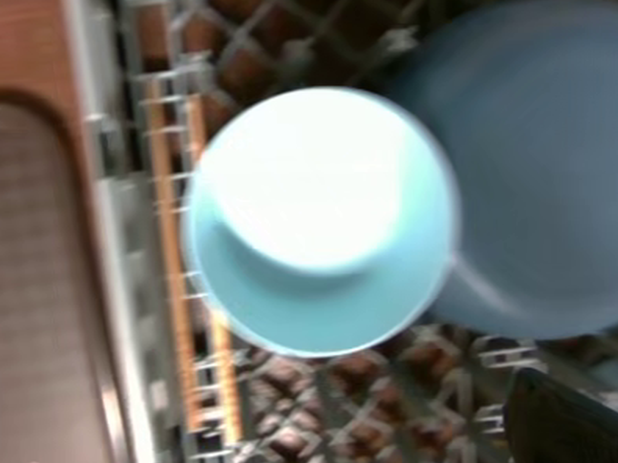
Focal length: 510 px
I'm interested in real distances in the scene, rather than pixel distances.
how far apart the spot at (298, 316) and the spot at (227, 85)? About 17.1 centimetres.
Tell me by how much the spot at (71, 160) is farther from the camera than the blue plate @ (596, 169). About 6.4 centimetres.
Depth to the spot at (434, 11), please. About 34.2 centimetres.
